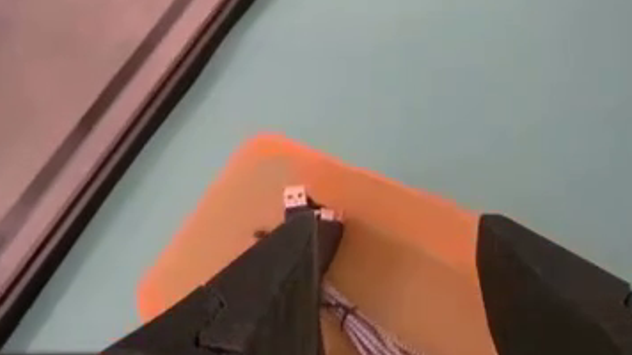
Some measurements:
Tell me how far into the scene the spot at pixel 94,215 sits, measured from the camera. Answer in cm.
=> Depth: 44.8 cm.
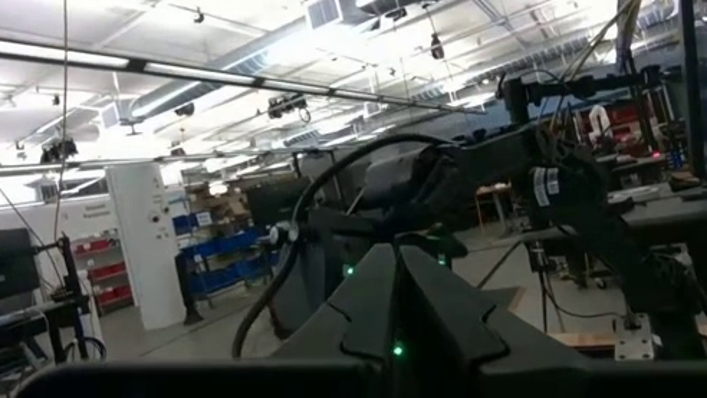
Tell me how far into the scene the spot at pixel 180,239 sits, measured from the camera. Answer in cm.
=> Depth: 541.4 cm.
